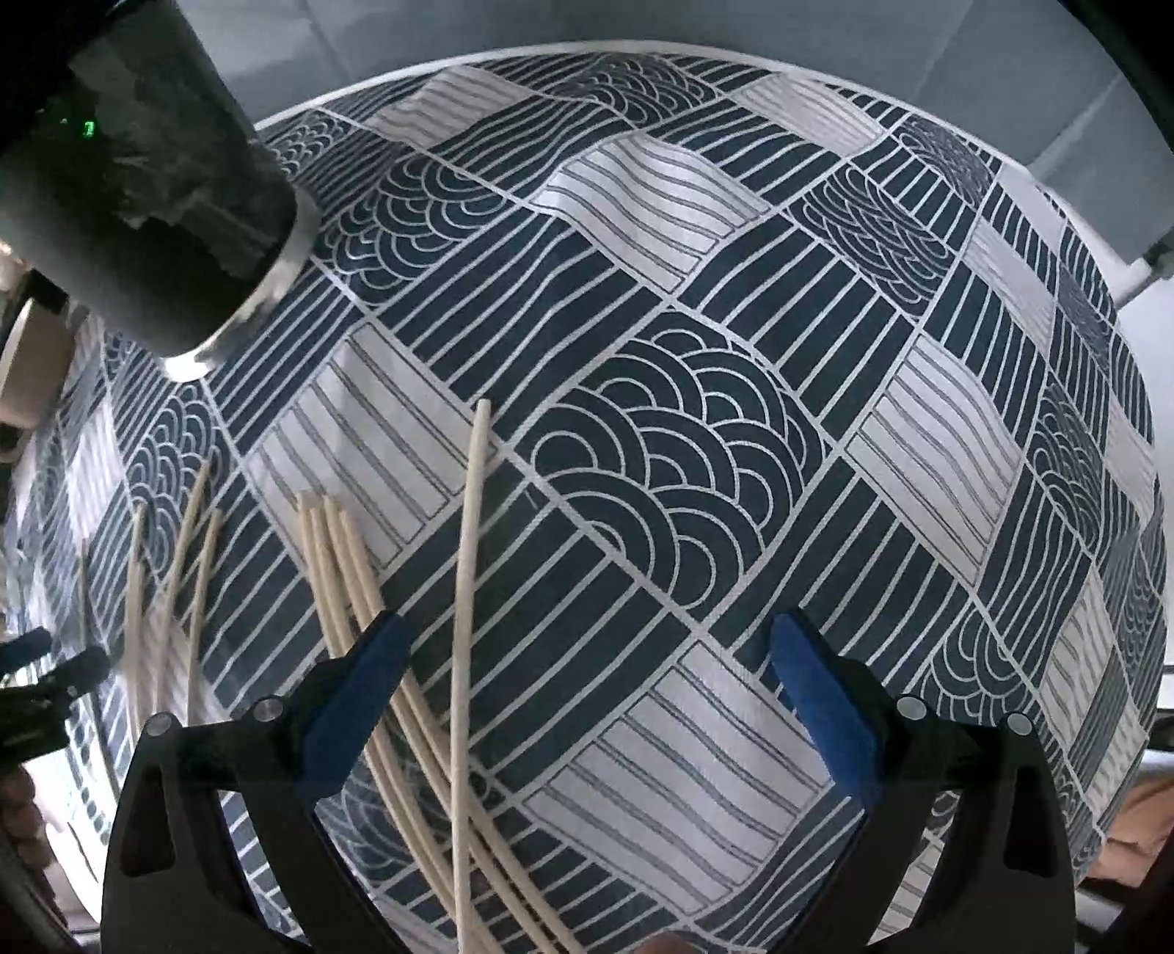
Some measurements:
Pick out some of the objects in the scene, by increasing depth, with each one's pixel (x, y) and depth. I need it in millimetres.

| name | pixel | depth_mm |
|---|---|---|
| thin wooden stick | [394, 789] | 108 |
| patterned tablecloth | [748, 343] | 135 |

